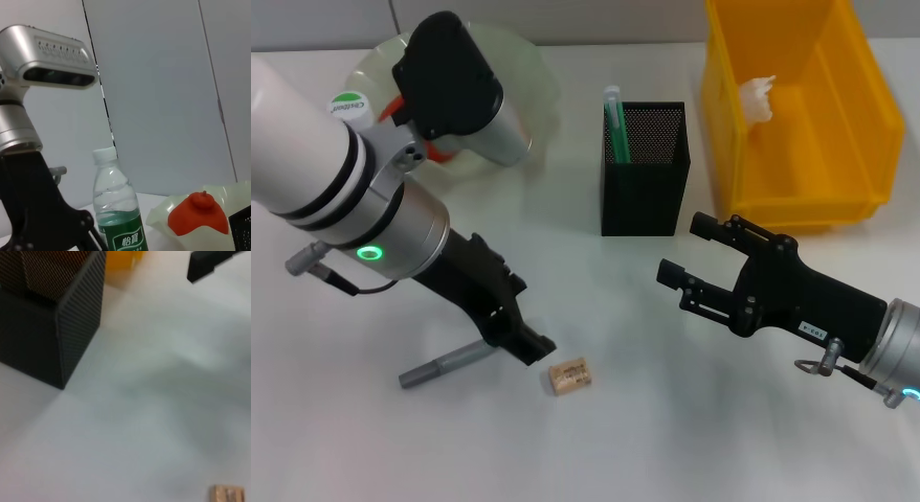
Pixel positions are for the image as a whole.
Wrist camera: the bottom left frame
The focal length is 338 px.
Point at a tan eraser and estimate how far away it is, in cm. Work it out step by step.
Position in the image: (228, 494)
Edge pixels: (209, 493), (244, 493)
Size in pixels = 244 - 209 = 35 px
Physical size: about 2.5 cm
Depth = focal length * physical size / size in pixels = 338 * 2.5 / 35 = 24.1 cm
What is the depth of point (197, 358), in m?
0.30
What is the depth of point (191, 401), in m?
0.28
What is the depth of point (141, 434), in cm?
26.6
